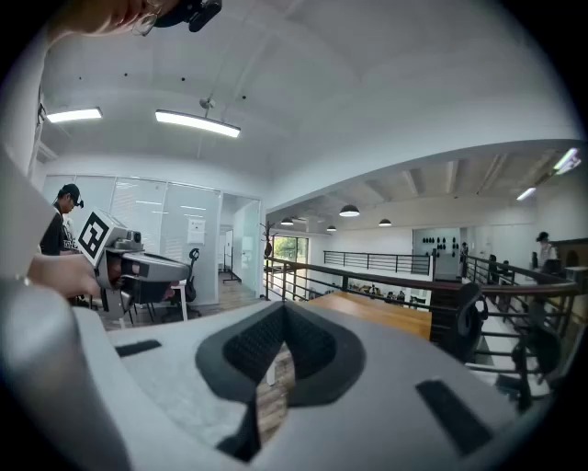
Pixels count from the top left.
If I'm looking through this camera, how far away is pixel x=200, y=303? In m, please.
~2.30 m
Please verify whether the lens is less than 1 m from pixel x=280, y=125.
No
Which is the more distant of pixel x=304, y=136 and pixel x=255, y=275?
Pixel x=255, y=275
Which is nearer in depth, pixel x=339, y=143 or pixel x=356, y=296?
Pixel x=356, y=296
